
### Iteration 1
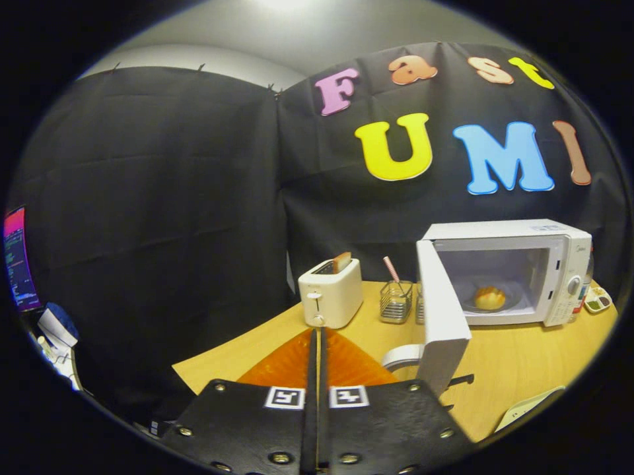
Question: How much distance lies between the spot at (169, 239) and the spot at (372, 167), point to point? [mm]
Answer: 830 millimeters

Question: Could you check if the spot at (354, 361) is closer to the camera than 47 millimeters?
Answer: no

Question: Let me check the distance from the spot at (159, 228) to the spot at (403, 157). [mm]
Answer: 942 millimeters


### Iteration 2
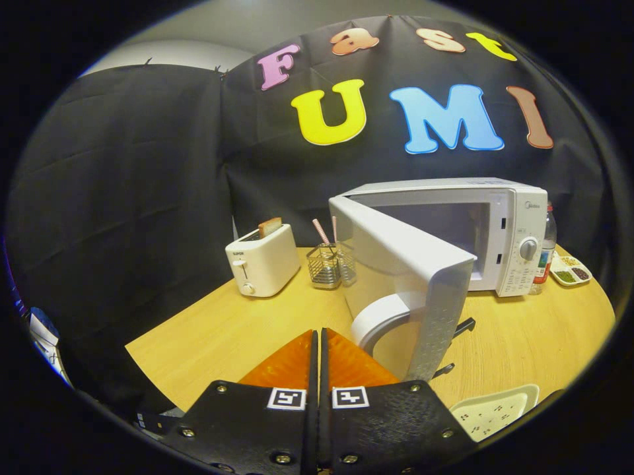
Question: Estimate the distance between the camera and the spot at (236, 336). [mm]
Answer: 376 millimeters

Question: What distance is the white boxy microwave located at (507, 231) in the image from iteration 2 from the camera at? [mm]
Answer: 263 millimeters

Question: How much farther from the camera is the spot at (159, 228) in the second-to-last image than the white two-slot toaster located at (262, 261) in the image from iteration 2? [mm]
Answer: 115 millimeters


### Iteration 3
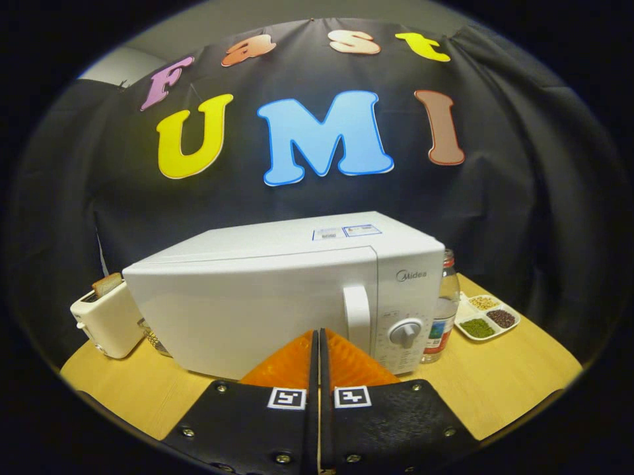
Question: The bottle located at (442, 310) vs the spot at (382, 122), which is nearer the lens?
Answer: the bottle located at (442, 310)

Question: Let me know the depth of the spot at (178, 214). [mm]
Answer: 588 millimeters

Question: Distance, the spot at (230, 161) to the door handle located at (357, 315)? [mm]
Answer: 581 millimeters

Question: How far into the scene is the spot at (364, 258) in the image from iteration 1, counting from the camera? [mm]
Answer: 882 millimeters

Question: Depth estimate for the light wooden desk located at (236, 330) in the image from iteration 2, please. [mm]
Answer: 397 millimeters

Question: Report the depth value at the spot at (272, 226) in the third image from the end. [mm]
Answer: 993 millimeters

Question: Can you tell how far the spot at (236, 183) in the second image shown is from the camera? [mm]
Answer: 964 millimeters

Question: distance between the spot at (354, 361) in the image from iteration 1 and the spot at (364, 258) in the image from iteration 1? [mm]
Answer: 807 millimeters

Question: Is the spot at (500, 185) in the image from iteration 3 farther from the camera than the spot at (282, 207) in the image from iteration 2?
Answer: no

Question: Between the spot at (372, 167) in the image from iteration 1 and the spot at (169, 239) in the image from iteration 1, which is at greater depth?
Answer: the spot at (372, 167) in the image from iteration 1

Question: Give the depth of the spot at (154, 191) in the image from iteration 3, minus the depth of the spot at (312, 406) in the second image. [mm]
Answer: 509 millimeters

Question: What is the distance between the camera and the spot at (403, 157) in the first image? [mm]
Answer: 725 millimeters

